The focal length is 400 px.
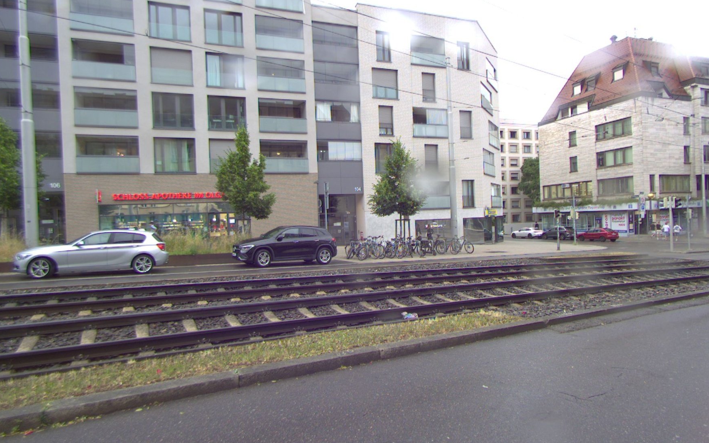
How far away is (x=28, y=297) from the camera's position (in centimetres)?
787

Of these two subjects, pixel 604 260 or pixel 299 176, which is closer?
pixel 604 260

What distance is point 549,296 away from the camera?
8.58 metres

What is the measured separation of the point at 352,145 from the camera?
3098cm

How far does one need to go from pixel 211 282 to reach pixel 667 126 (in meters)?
53.1

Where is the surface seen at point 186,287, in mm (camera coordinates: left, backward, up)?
(3931, -9360, -1490)

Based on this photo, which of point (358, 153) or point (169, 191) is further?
point (358, 153)

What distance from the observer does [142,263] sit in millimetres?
13417

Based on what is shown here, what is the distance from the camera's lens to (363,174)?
102 feet

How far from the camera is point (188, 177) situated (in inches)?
1054

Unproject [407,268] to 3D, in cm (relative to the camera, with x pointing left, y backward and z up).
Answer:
(-165, -1258, -141)

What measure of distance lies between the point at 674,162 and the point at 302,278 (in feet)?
168

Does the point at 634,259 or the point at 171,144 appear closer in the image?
the point at 634,259

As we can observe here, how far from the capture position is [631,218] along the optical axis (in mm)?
45010

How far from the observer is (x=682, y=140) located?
45296mm

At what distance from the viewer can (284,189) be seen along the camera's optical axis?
28983 millimetres

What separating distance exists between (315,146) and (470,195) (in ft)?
46.9

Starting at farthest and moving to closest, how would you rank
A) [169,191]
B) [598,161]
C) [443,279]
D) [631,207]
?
[598,161] → [631,207] → [169,191] → [443,279]

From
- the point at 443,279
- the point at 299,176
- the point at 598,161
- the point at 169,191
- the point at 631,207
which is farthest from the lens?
the point at 598,161

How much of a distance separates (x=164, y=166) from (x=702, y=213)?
189 ft

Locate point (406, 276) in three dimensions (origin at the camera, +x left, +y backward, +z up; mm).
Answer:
(-1390, -10726, -1428)

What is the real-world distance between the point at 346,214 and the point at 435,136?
995 cm

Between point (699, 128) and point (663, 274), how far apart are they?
45.5 metres
